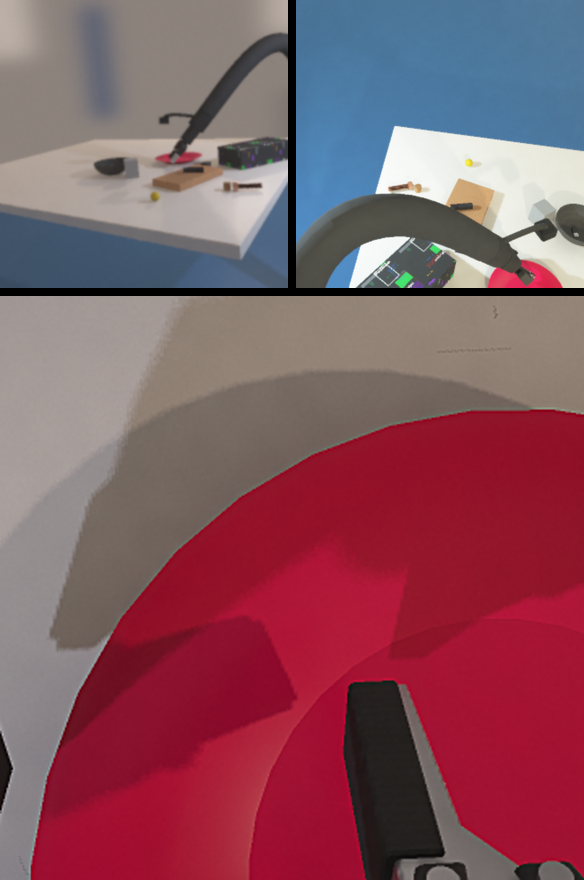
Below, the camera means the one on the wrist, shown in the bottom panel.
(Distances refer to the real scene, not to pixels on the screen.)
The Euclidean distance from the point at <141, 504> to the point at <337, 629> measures 5.1 cm.
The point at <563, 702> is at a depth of 15.9 cm.
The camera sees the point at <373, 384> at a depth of 16.7 cm.
